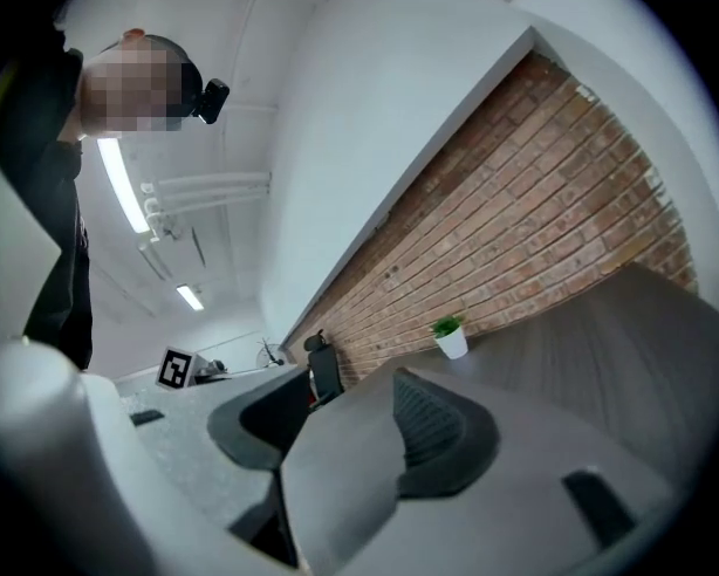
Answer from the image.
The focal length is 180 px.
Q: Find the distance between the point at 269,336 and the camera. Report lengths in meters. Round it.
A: 4.2
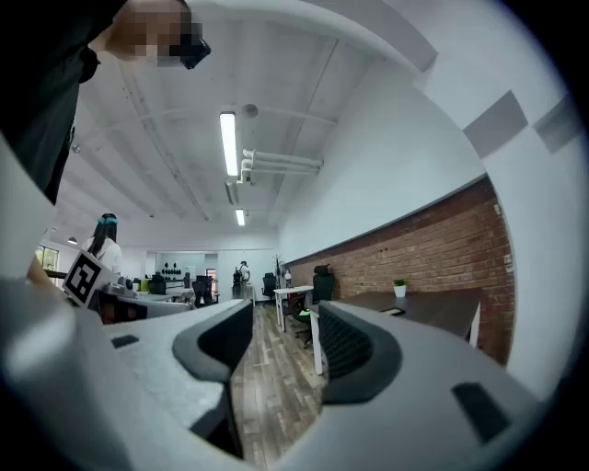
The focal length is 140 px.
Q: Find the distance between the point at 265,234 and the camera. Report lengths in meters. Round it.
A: 5.5
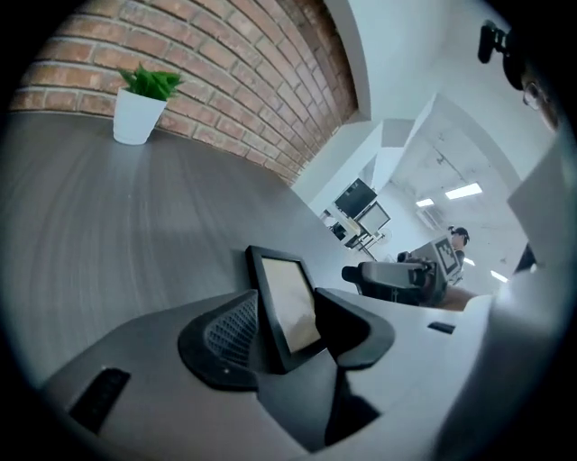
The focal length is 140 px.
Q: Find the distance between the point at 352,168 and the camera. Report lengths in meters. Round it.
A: 0.9
